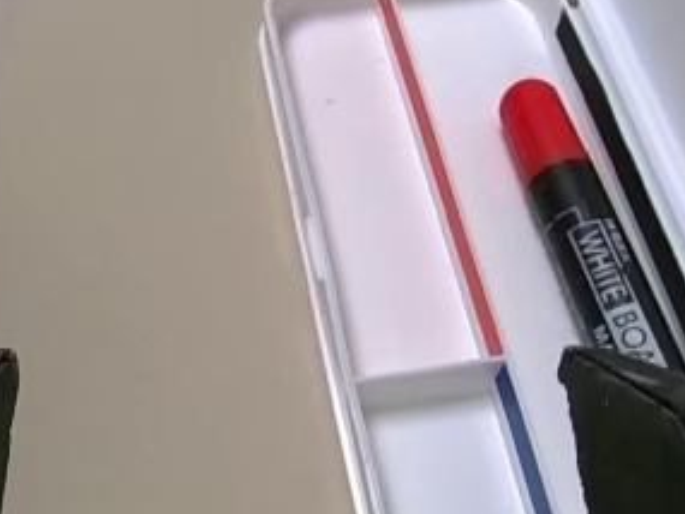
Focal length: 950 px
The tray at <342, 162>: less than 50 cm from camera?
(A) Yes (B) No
A
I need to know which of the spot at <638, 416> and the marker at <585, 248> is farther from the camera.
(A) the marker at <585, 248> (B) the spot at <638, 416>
A
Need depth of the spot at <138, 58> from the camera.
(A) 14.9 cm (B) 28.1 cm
B
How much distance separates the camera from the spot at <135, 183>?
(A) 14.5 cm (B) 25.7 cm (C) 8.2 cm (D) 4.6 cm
B
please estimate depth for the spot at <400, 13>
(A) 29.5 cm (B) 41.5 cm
A
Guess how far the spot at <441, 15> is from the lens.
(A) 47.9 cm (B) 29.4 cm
B
